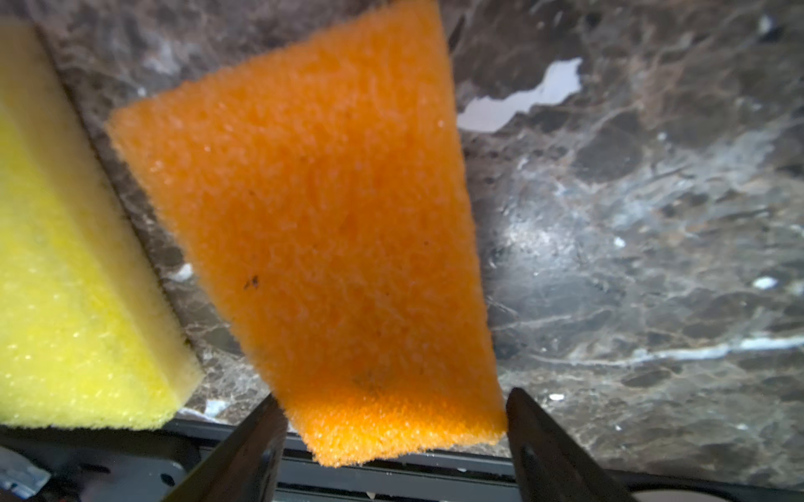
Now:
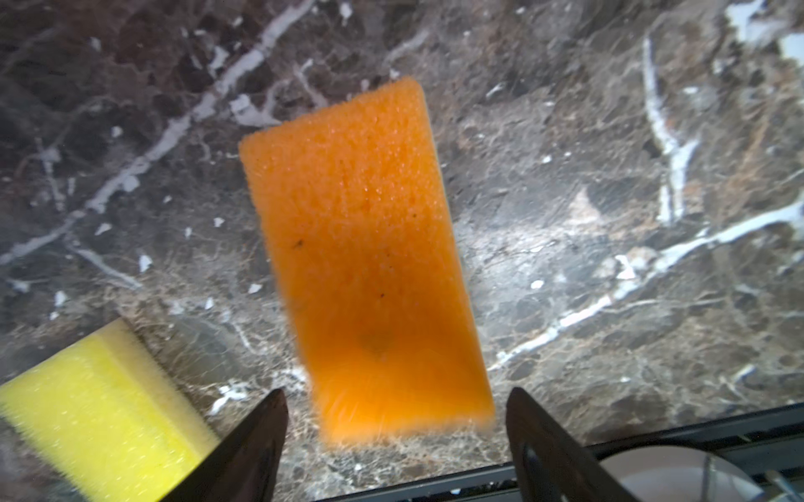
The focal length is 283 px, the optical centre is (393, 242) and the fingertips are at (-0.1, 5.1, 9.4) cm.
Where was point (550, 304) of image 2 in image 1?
[753, 315]
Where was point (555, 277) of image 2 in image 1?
[793, 284]
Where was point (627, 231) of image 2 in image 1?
out of view
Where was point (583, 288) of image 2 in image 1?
out of view
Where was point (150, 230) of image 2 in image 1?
out of view
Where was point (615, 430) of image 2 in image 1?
[681, 468]
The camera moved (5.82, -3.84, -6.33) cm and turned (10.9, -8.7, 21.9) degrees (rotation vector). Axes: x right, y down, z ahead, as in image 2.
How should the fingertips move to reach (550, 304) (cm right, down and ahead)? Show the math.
Match in image 1: (753, 315)
Lens distortion: small
Corrected for the turn = (753, 315) rotated by (-10.9, 8.7, -21.9) degrees = (919, 206)
Shift in x = 919 - 550 = 369 px
Pixels from centre = 919 - 393 = 526 px
Depth = (focal length · move right - pixels from centre · move ahead) / shift = (283 · 5.82 - 526 · (-6.33)) / 369 = (1647.06 - (-3329.58)) / 369 = 4976.64 / 369 = 13.5 cm
Right of the camera ≈ 7.5 cm
Down from the camera ≈ 2.8 cm
From the fingertips = (right, down, depth) - fingertips = (7.5, 2.8, 13.5) - (-0.1, 5.1, 9.4) = (7.6, -2.3, 4.1) cm
Between the fingers? no
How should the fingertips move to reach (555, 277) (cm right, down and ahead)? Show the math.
Match in image 1: (793, 284)
Lens distortion: small
Corrected for the turn = (793, 284) rotated by (-10.9, 8.7, -21.9) degrees = (947, 151)
Shift in x = 947 - 555 = 392 px
Pixels from centre = 947 - 393 = 554 px
Depth = (focal length · move right - pixels from centre · move ahead) / shift = (283 · 5.82 - 554 · (-6.33)) / 392 = (1647.06 - (-3506.82)) / 392 = 5153.88 / 392 = 13.1 cm
Right of the camera = (x - centre x) · depth / focal length = (555 - 393) · 13.1 / 283 = 7.5 cm
Down from the camera = (y - centre y) · depth / focal length = (277 - 242) · 13.1 / 283 = 1.6 cm
From the fingertips = (right, down, depth) - fingertips = (7.5, 1.6, 13.1) - (-0.1, 5.1, 9.4) = (7.6, -3.5, 3.7) cm
Between the fingers? no
